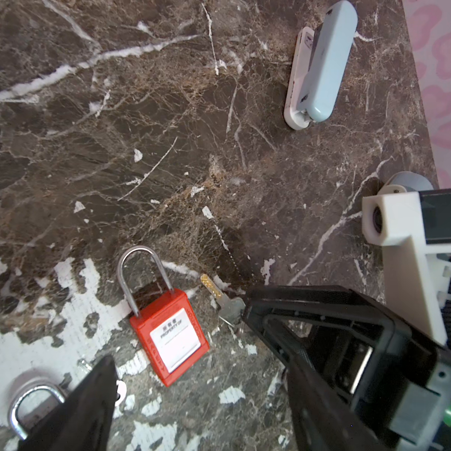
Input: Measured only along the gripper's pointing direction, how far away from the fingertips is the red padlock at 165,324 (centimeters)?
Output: ~6.0 cm.
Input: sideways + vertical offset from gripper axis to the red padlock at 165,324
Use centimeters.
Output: 2.1 cm left, 4.2 cm down.
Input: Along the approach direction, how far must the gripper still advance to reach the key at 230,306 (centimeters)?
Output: ~10.1 cm.
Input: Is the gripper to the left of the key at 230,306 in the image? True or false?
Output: True.
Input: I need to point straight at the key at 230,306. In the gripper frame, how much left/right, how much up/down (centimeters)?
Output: 2.8 cm right, 6.6 cm down.
